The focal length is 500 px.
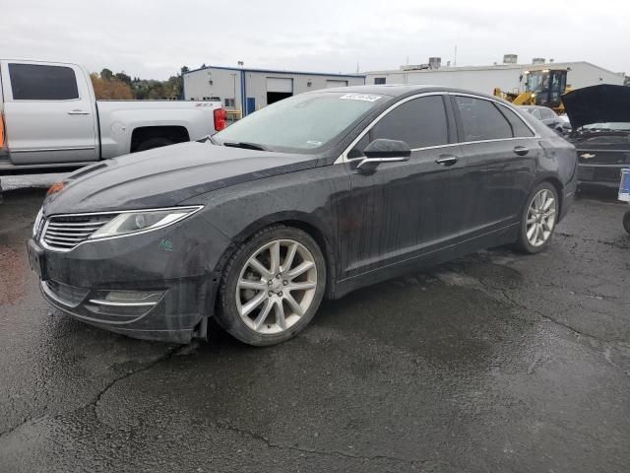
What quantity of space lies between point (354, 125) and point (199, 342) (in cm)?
182

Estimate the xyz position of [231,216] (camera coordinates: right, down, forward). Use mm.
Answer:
(-473, -115, 2818)

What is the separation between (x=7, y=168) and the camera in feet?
23.8

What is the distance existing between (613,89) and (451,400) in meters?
6.34

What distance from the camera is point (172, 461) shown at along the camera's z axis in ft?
7.16

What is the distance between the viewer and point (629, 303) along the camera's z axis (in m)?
4.02

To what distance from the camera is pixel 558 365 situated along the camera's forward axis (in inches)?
120

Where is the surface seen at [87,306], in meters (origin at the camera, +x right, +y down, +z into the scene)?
(-1.29, 0.40, 2.80)

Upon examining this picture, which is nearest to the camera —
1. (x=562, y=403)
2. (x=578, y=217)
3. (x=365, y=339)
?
(x=562, y=403)

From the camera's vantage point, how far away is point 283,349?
316 centimetres

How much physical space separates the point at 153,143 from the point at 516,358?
21.9ft

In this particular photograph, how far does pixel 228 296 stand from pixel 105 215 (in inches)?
32.3

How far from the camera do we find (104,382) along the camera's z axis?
2758 millimetres

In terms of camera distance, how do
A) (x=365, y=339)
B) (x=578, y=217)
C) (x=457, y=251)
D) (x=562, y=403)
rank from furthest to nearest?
1. (x=578, y=217)
2. (x=457, y=251)
3. (x=365, y=339)
4. (x=562, y=403)

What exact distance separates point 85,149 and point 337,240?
5893 millimetres

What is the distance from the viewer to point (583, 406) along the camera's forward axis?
8.61 feet

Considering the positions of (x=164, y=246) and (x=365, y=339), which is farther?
(x=365, y=339)

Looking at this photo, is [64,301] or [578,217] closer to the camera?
[64,301]

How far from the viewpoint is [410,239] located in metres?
3.82

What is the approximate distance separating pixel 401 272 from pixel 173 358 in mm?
1795

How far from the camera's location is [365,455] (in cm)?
223

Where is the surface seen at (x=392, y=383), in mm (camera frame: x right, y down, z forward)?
(437, 832, 2803)

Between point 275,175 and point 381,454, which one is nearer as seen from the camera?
point 381,454
